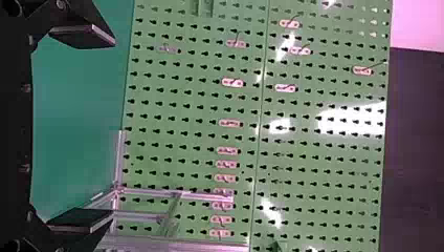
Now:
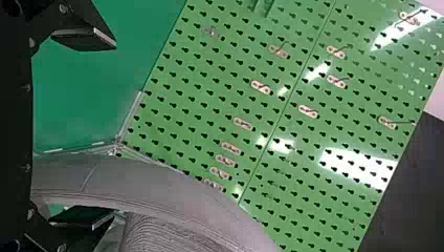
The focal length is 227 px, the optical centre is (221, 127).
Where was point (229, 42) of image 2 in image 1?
[187, 52]
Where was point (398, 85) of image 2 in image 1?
[359, 32]
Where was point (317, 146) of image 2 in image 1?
[306, 117]
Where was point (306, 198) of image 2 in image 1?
[315, 170]
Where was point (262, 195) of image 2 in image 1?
[273, 183]
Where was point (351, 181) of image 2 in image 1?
[350, 137]
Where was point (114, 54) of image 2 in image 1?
[78, 106]
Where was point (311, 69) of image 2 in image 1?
[273, 48]
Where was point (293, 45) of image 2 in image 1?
[248, 32]
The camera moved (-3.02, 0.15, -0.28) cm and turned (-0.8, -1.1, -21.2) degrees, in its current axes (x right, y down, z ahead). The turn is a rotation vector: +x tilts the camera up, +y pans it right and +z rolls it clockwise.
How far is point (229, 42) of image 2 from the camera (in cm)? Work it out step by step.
Same point in image 1: (187, 52)
Lens distortion: small
Corrected for the turn = (187, 52) rotated by (0.8, 1.1, 21.2) degrees = (221, 42)
Disparity in x = 221 - 229 = -8 px, too small to triangulate
Estimated depth ≈ 82.8 cm
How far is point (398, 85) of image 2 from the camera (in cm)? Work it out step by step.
Same point in image 1: (359, 32)
Lens distortion: small
Corrected for the turn = (359, 32) rotated by (0.8, 1.1, 21.2) degrees = (392, 85)
Disparity in x = 392 - 398 = -6 px, too small to triangulate
Estimated depth ≈ 86.3 cm
